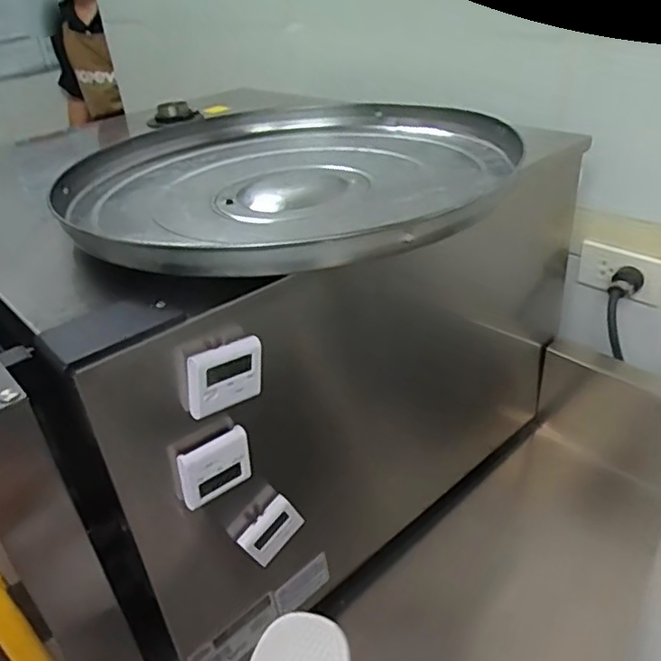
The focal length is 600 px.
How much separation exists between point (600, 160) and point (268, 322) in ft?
1.943

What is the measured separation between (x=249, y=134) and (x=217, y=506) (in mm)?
524

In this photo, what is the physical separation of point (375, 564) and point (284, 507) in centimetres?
24.6

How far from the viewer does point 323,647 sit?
0.385 meters

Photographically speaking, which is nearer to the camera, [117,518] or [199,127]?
[117,518]

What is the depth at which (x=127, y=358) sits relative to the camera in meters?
0.572

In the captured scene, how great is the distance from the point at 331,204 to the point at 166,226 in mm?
168

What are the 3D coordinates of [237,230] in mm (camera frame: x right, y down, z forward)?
(-93, -100, 603)

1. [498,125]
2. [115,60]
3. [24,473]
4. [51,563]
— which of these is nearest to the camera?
[24,473]

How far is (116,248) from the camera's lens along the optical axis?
0.490 m

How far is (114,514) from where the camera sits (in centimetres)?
46.3

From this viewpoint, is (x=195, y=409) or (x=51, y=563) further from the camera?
(x=51, y=563)

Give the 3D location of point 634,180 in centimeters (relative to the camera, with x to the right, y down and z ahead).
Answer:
(47.4, -23.4, 93.8)

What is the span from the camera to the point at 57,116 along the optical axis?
2.202 m

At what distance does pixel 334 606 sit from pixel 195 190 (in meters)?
0.505

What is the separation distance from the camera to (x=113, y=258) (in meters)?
0.505

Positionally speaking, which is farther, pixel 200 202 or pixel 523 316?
pixel 523 316

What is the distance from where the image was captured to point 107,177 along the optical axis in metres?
0.686

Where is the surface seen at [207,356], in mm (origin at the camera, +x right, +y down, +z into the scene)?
(-90, 19, 441)

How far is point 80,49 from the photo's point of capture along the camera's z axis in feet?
6.760

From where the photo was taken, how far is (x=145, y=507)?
0.775m

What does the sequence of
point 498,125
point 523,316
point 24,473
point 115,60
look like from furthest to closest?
1. point 115,60
2. point 523,316
3. point 498,125
4. point 24,473

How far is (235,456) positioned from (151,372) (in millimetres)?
176
